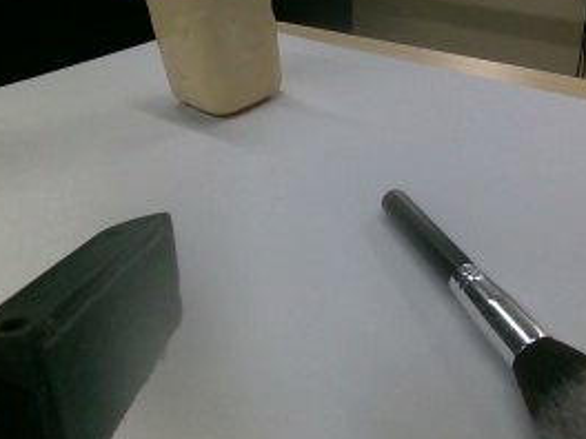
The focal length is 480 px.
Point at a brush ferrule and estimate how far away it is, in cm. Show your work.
Pixel: (507, 324)
Opposite edges: (477, 322), (508, 297)
Apparent size = √((508 − 477)² + (322 − 297)²) = 40 px
True size ≈ 1.7 cm
Depth = focal length × true size / apparent size = 480 × 1.7 / 40 = 20.4 cm
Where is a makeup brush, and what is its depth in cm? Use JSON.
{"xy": [573, 389], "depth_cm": 15.9}
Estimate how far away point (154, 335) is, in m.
0.08
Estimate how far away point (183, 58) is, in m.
0.38
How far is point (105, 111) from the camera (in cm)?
43.1
